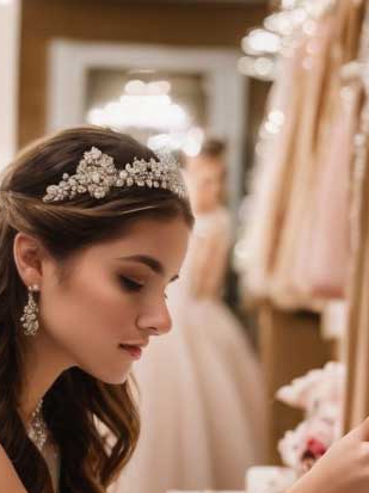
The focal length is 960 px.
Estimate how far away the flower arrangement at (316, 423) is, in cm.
222.3
